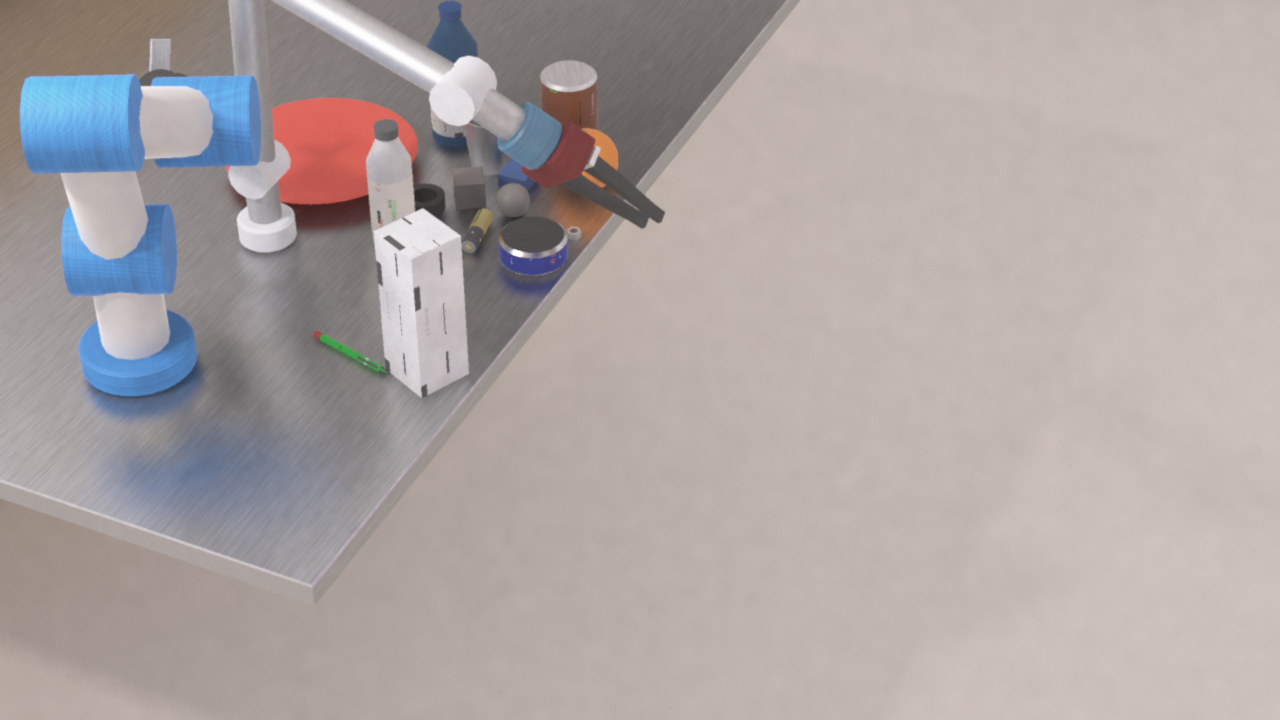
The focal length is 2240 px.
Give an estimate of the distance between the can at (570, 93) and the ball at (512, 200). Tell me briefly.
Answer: About 0.17 m.
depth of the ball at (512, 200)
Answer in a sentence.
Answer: The camera is 2.81 m from the ball at (512, 200).
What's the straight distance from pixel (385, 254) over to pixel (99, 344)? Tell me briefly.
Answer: About 0.37 m.
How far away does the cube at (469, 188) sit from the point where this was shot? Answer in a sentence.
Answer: That's 2.83 m.
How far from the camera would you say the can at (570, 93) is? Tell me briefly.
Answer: Around 2.88 m.
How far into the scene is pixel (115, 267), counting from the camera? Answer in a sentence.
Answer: Pixel (115, 267) sits about 2.46 m away.
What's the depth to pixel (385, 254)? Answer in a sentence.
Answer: It's about 2.48 m away.
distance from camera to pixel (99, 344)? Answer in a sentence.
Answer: The camera is 2.58 m from pixel (99, 344).
